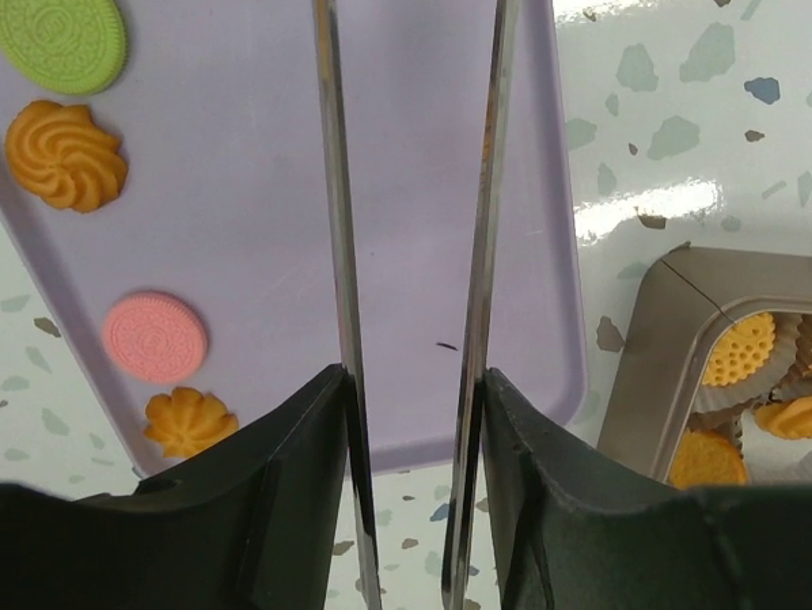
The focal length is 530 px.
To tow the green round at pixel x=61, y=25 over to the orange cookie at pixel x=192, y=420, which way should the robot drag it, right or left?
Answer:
right
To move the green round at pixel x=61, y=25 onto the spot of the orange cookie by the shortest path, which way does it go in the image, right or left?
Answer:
right
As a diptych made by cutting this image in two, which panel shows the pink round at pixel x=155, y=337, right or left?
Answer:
left
